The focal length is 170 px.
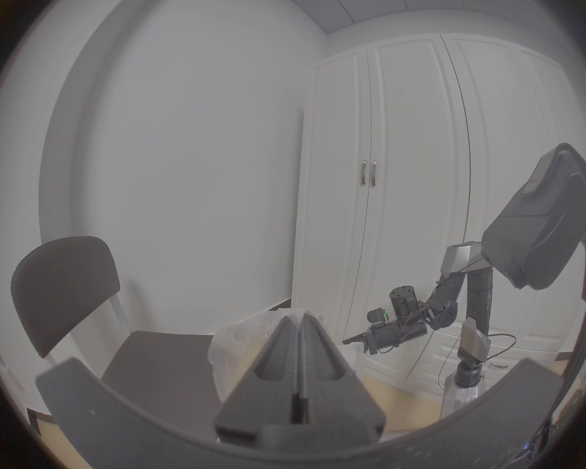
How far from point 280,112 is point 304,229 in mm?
811

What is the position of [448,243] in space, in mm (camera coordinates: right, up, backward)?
(568, -36, -458)

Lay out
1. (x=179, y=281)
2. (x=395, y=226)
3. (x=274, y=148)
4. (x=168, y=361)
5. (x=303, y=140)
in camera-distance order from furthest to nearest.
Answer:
1. (x=274, y=148)
2. (x=303, y=140)
3. (x=179, y=281)
4. (x=395, y=226)
5. (x=168, y=361)

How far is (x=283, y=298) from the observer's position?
1307 millimetres

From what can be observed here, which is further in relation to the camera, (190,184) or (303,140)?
(303,140)

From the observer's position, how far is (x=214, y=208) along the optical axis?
0.784 meters

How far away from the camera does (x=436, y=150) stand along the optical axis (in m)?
0.445

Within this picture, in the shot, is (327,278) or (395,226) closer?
(395,226)

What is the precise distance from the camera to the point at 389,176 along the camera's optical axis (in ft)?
1.927

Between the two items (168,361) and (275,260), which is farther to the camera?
(275,260)

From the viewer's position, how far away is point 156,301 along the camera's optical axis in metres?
0.614

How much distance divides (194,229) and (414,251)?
0.970 metres

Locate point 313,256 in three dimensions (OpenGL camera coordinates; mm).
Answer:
(113, -118, -890)

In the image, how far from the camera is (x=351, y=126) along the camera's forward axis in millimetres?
654

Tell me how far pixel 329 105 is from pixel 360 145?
309 mm

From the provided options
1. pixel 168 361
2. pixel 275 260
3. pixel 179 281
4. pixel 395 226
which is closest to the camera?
pixel 168 361

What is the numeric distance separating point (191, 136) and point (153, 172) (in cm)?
23.6

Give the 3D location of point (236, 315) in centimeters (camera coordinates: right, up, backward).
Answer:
(-37.0, -52.2, -97.8)

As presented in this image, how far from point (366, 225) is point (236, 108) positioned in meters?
0.904

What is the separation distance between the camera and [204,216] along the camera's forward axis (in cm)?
75.5

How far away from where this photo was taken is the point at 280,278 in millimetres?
1242

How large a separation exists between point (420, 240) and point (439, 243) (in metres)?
0.074

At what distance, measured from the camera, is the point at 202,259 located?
2.551 ft
